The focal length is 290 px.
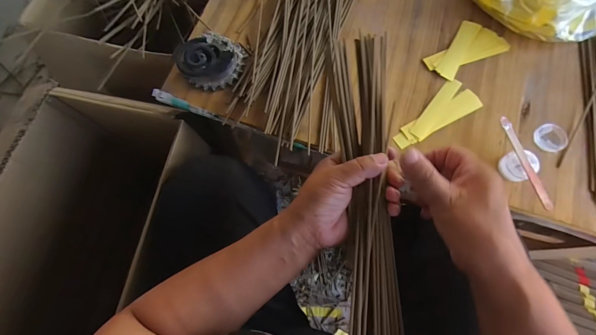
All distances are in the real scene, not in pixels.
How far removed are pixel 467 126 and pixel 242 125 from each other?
309 millimetres

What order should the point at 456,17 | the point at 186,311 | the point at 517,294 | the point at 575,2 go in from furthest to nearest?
the point at 456,17, the point at 575,2, the point at 186,311, the point at 517,294

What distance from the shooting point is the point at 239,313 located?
28.1 centimetres

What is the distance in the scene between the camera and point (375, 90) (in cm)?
29.2

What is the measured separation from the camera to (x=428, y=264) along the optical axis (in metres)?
0.348

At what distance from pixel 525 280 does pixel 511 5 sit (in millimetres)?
408

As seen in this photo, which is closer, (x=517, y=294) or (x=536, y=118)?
(x=517, y=294)

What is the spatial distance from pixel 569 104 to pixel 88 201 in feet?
2.889

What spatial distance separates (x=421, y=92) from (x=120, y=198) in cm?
74.7

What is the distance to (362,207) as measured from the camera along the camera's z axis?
10.94 inches

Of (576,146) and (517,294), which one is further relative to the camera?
(576,146)

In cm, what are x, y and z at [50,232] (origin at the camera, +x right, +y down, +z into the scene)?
(-45.4, 11.9, 53.8)

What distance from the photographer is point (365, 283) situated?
262 mm

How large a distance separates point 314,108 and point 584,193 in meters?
0.361

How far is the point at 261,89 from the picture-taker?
410 millimetres

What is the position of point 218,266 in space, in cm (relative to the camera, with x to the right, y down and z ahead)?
(-7.7, 9.6, 28.3)

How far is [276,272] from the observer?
0.919 ft

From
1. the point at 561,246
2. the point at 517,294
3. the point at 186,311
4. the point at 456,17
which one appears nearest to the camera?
the point at 517,294

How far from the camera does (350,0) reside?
46.2cm

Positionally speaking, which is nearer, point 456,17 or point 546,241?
point 456,17

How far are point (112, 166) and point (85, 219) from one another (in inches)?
5.16

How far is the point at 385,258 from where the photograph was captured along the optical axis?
0.270 meters

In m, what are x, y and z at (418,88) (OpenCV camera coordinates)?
(0.172, -0.114, 0.421)
